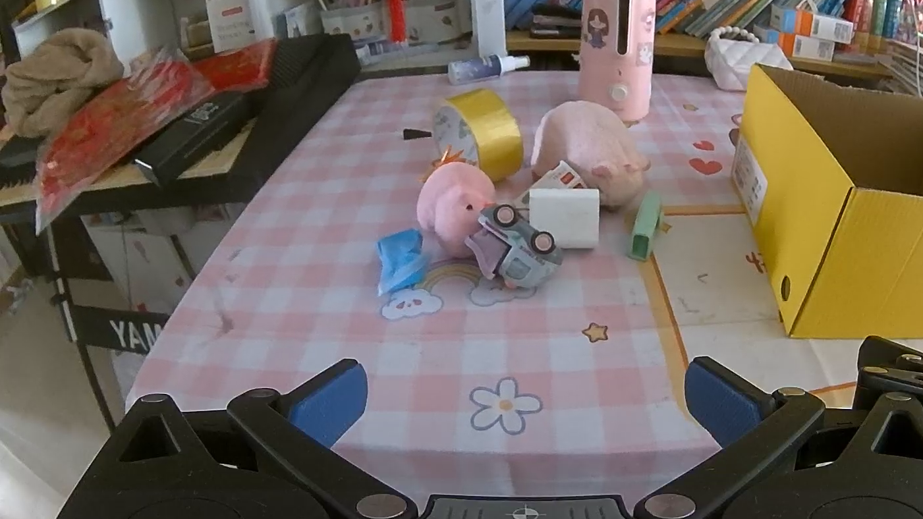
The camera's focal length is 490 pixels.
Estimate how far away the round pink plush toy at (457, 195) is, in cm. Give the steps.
Physical span ≈ 6.4 cm
Edge pixels: (437, 241), (471, 164)
Span in the image = √((471 − 437)² + (241 − 164)²) = 84 px
Depth = focal length × physical span / span in the image = 490 × 6.4 / 84 = 37.3 cm
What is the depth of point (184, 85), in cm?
57.9
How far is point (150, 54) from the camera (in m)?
0.790
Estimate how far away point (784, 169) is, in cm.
31.4
